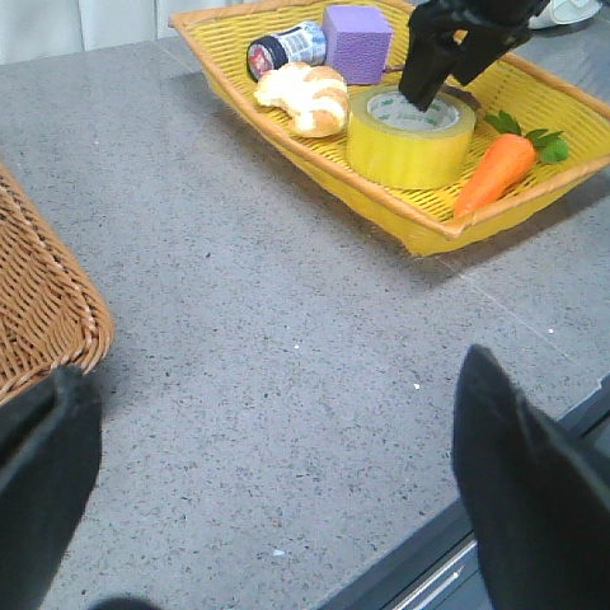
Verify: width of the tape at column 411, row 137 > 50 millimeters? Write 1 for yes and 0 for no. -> 1
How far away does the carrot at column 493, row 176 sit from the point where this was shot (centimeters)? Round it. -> 52 centimeters
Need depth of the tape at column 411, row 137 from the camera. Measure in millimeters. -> 513 millimeters
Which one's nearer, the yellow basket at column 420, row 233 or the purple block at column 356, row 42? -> the yellow basket
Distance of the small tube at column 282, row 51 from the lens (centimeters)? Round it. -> 64 centimeters
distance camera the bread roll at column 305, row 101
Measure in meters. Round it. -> 0.58 meters
